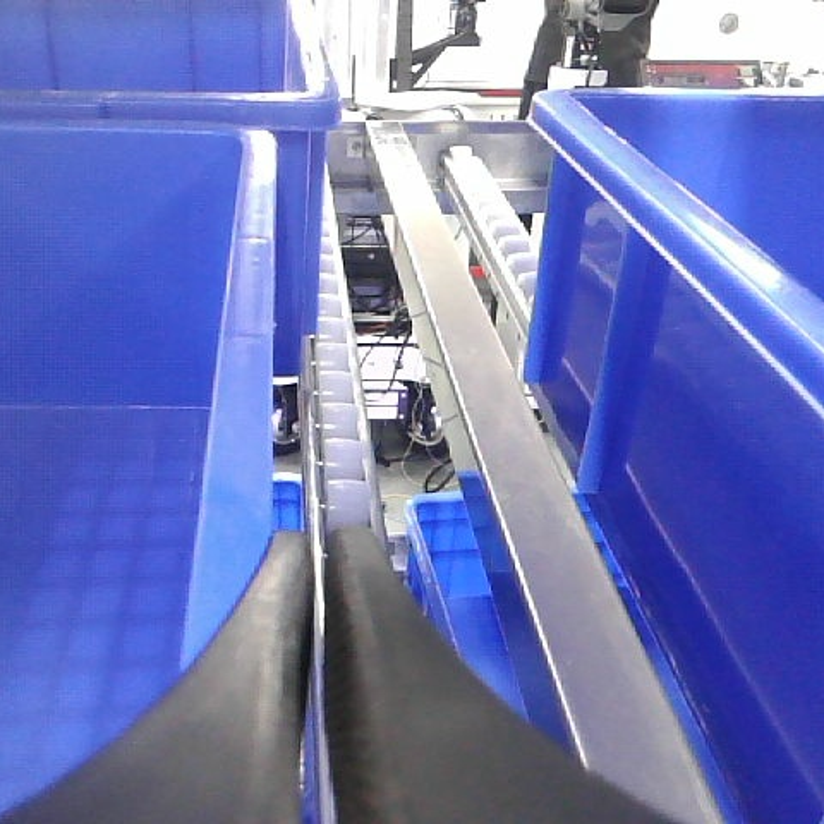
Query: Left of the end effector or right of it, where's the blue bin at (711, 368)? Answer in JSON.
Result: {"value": "right"}
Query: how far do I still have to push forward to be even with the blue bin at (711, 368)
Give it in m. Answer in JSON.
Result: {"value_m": 0.179}
